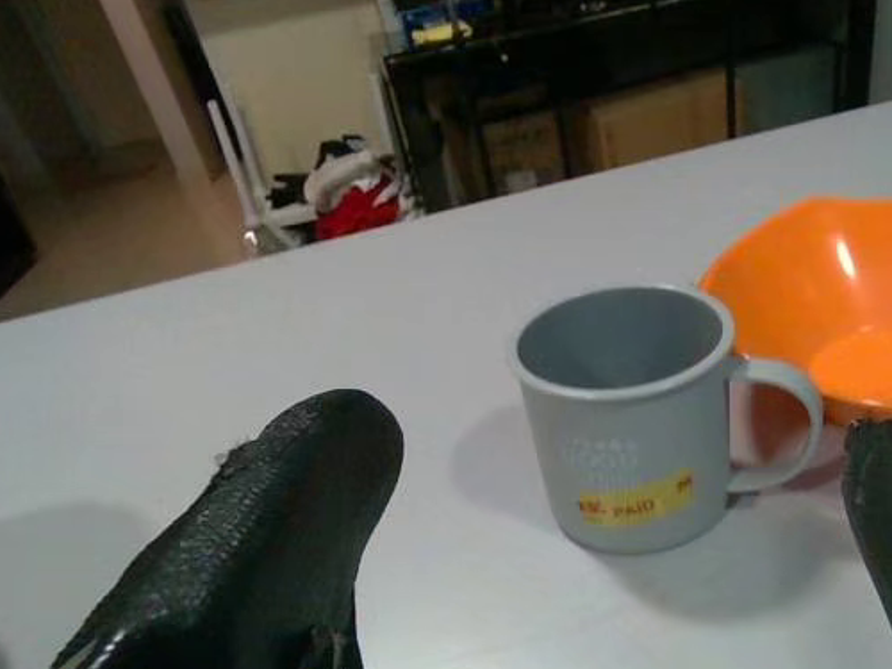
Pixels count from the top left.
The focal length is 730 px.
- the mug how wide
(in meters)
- about 0.097 meters
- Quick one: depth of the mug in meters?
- about 0.239 meters
